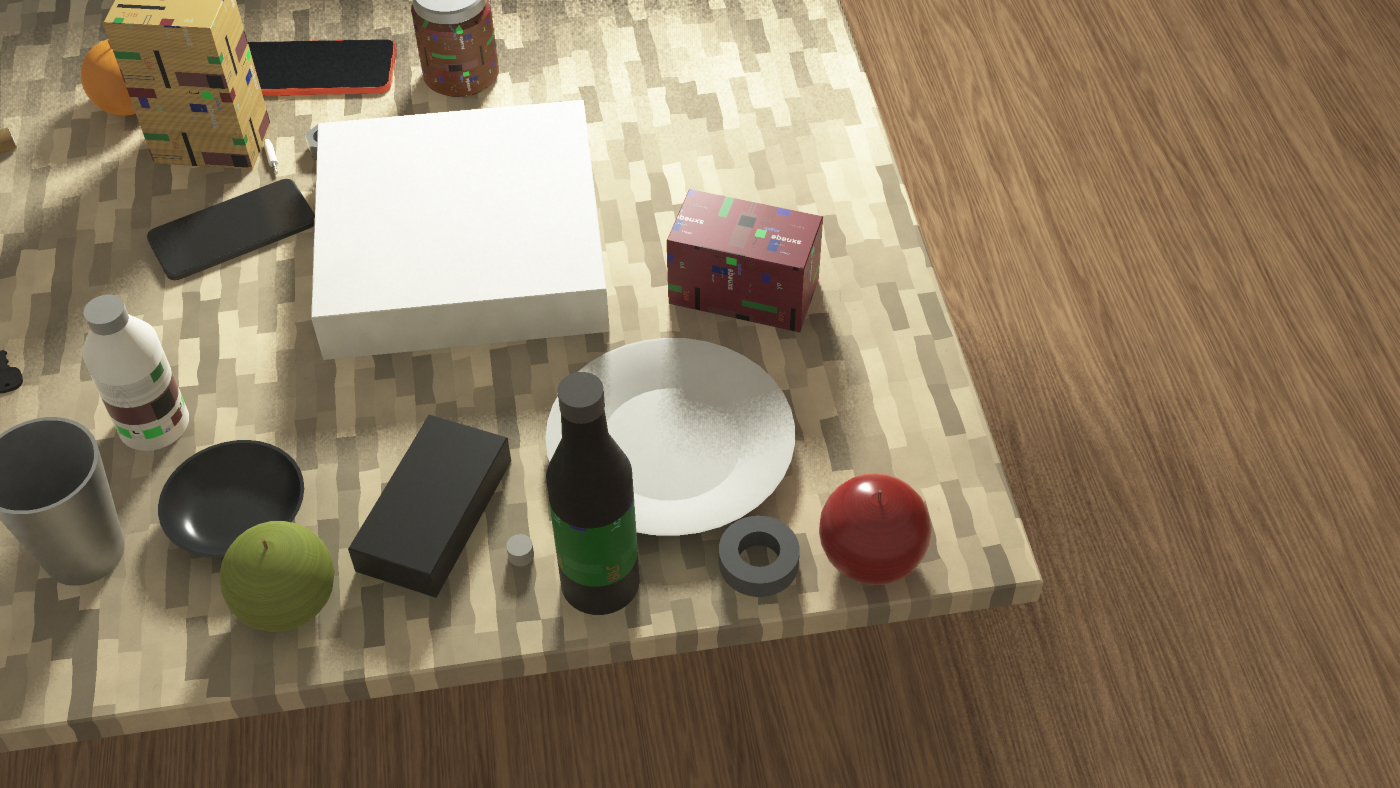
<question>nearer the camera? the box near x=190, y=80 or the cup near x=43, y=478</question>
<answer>The cup.</answer>
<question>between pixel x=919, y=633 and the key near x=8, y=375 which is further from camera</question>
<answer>Pixel x=919, y=633.</answer>
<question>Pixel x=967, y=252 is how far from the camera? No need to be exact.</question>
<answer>About 2.3 metres.</answer>
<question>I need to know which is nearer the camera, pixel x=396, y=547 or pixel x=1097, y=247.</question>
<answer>Pixel x=396, y=547.</answer>
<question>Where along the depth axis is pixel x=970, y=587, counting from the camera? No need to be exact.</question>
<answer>About 1.2 metres.</answer>
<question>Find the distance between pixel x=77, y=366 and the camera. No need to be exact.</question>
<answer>About 1.4 metres.</answer>
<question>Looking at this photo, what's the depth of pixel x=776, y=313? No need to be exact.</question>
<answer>About 1.4 metres.</answer>
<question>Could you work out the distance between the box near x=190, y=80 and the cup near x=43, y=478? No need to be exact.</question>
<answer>About 0.4 metres.</answer>
